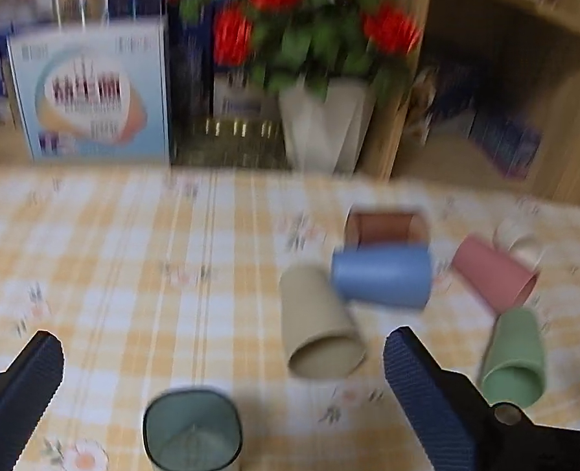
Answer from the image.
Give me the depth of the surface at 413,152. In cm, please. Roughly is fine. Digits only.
81
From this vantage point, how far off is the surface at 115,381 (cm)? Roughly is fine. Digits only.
33
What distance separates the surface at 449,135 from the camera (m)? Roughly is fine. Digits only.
0.92
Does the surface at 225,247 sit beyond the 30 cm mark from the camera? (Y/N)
Y
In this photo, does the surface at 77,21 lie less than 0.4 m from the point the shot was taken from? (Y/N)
N
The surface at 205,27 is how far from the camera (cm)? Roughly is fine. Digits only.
68
